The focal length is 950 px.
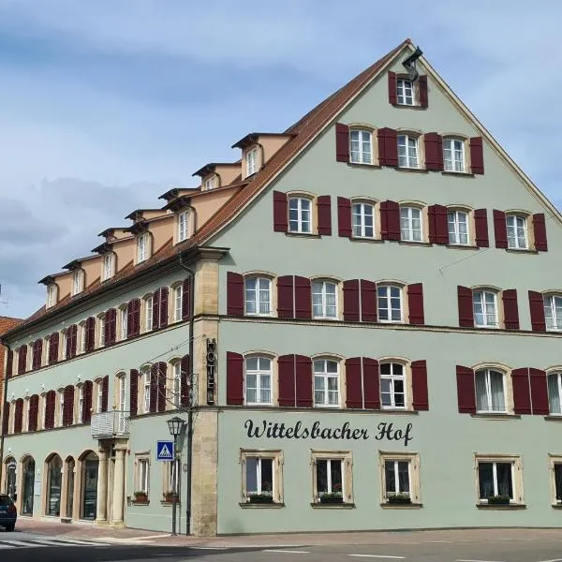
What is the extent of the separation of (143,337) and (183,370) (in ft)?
14.6

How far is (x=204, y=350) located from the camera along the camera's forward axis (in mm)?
34000

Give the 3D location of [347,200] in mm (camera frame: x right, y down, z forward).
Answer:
(2602, -3156, 37406)

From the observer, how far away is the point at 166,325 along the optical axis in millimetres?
37188

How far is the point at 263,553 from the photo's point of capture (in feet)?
81.6

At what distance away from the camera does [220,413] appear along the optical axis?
3366cm

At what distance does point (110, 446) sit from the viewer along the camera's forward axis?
40375 millimetres

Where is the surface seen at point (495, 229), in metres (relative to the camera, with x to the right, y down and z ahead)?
(8.92, -2.12, 39.41)

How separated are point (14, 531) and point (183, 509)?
8.01m

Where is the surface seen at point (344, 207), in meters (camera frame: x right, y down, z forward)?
(2.48, -2.89, 37.31)

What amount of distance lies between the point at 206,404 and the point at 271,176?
9.03 metres

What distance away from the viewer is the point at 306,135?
38.3 metres

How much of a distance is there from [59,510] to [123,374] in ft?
31.7

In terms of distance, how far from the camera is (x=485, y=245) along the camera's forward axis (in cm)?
3900

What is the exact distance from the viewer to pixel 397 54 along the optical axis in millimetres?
39438

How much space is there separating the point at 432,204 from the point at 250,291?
8.77 metres

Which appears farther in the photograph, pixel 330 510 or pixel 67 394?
pixel 67 394

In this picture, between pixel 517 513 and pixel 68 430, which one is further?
pixel 68 430

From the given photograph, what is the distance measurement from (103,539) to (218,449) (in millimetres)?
4930

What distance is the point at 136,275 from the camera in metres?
39.6

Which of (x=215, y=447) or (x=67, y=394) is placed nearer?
(x=215, y=447)
